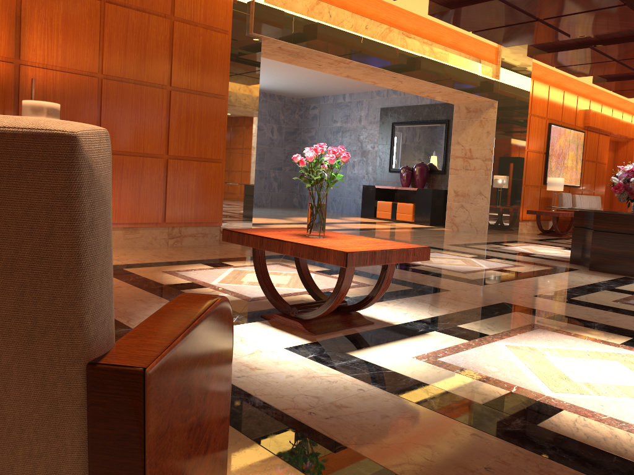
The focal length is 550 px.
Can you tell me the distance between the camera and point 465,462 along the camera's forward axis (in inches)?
70.6

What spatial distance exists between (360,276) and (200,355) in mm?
4201

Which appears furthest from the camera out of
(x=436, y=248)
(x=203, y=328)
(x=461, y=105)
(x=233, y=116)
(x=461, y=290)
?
(x=461, y=105)

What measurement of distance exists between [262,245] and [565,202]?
1133 centimetres

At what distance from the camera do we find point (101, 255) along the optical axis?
0.90m

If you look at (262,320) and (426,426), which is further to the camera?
(262,320)

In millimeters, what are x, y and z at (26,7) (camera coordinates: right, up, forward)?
(-2808, 2014, 5311)

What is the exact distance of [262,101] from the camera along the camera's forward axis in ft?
54.0

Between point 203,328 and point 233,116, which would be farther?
point 233,116

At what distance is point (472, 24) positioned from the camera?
7.93 meters

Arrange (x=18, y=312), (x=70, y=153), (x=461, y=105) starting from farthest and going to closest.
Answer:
(x=461, y=105) > (x=18, y=312) > (x=70, y=153)

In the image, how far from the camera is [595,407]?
2324 mm

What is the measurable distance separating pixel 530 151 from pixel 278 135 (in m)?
7.61

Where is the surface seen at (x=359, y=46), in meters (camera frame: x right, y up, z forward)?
(0.65, 2.58, 8.37)

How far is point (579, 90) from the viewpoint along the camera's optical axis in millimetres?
13967

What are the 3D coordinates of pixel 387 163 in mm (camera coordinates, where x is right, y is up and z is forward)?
(1900, 1395, 14703)

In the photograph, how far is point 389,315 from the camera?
148 inches

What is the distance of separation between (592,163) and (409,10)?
27.7ft

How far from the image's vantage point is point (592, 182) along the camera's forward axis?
14964 mm

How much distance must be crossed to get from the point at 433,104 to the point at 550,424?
12.2 m

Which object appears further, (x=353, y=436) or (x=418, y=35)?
(x=418, y=35)

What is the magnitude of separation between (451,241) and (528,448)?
24.9ft

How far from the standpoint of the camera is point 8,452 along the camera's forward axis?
0.94 metres
